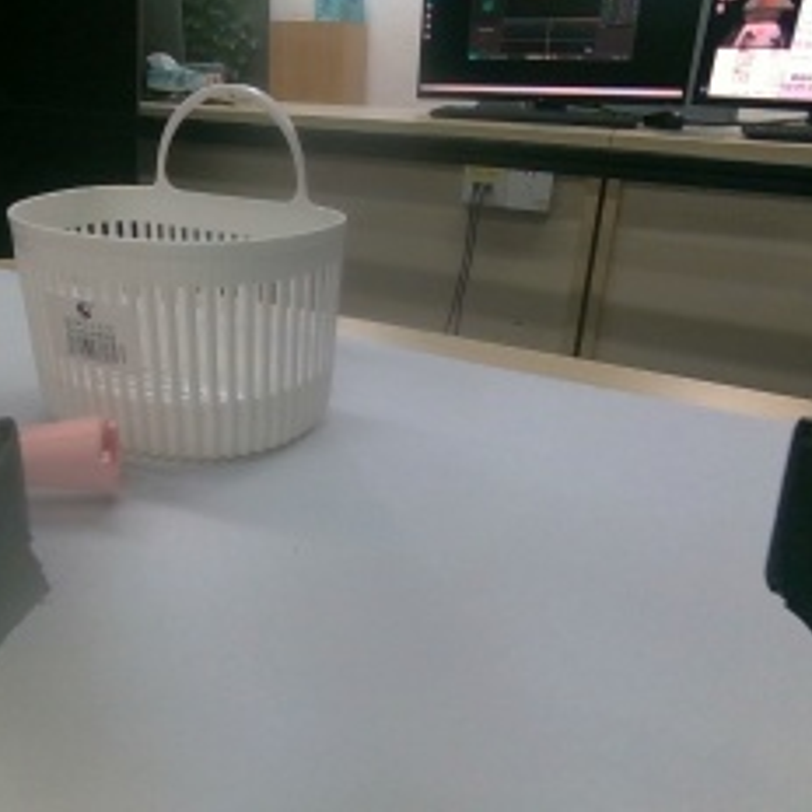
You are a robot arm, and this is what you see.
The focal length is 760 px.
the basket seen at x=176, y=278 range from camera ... 29.9 cm
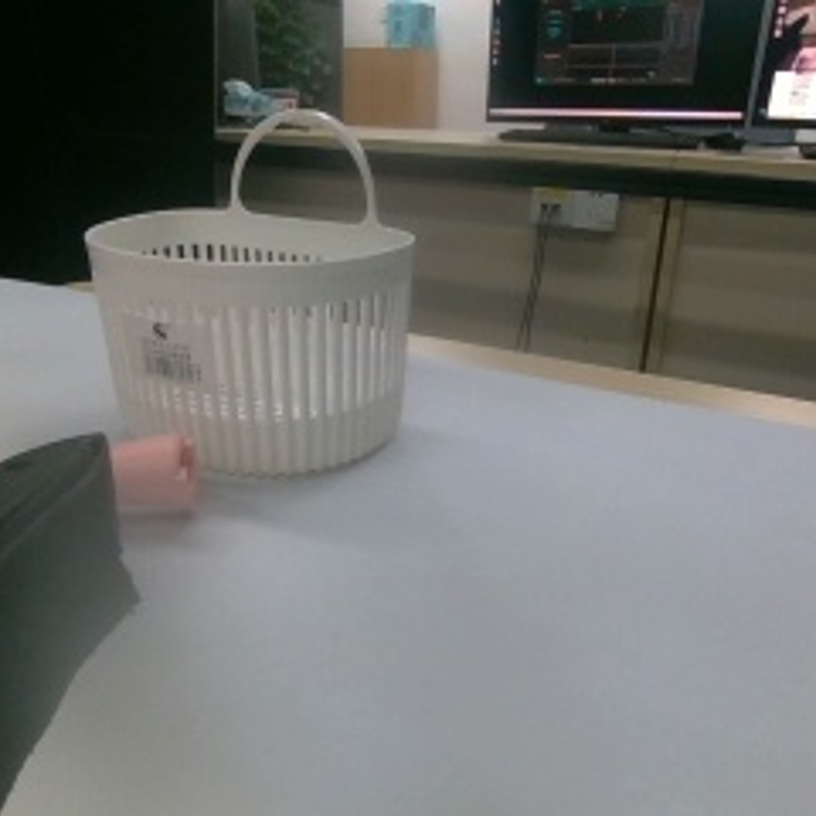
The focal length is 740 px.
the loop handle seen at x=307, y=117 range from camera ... 37.3 cm
